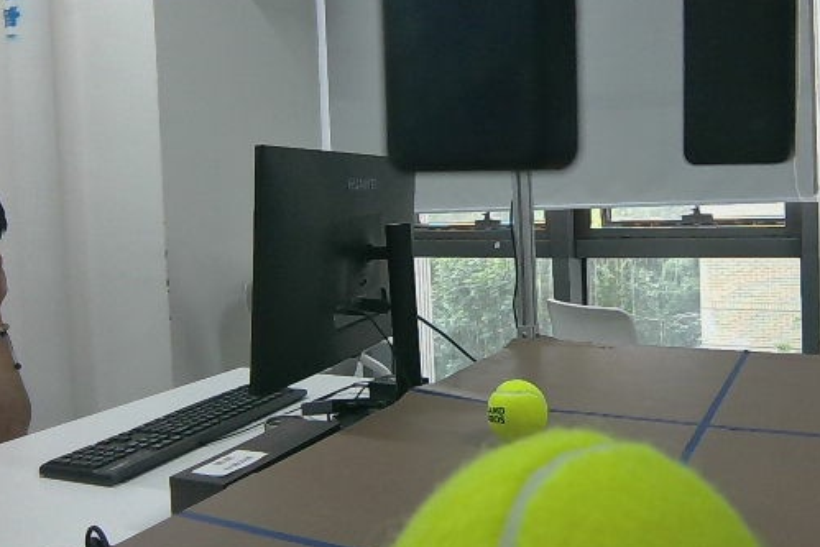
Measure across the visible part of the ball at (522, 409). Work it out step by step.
Real size ~ 6.4 cm
Opposite edges: (488, 409), (546, 409)
Size in pixels = 546 - 488 = 58 px
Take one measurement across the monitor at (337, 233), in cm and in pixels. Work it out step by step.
Real size ~ 31.2 cm
Opposite edges: (336, 363), (338, 152)
Size in pixels = sqrt((338 - 336)**2 + (363 - 152)**2) = 211 px
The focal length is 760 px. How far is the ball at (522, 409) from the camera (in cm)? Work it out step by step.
Distance = focal length * real size / size in pixels = 760 * 6.4 / 58 = 83.9 cm
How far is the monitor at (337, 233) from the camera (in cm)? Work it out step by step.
Distance = focal length * real size / size in pixels = 760 * 31.2 / 211 = 112.4 cm
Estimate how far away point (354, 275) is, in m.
1.178
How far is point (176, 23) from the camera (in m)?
2.271
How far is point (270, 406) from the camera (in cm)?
131.7
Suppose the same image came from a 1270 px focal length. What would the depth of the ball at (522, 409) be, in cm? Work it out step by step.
Distance = focal length * real size / size in pixels = 1270 * 6.4 / 58 = 140.1 cm
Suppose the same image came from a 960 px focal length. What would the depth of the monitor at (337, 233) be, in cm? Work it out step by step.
Distance = focal length * real size / size in pixels = 960 * 31.2 / 211 = 142.0 cm
